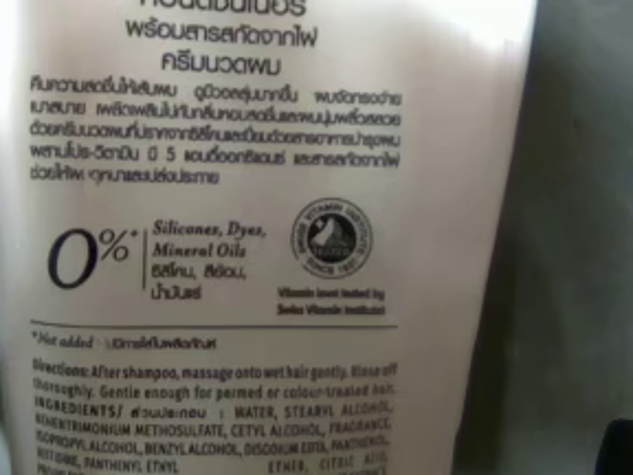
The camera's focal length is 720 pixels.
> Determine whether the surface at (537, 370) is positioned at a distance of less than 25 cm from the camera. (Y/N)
Y.
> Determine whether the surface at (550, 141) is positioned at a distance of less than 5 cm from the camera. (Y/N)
N.
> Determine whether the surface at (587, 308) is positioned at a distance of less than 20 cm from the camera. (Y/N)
Y.
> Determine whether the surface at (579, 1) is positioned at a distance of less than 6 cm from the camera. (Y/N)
N.
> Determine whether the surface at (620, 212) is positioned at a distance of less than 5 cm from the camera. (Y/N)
N.
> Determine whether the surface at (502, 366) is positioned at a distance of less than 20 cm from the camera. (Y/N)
Y.
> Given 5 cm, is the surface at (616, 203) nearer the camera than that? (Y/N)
N.
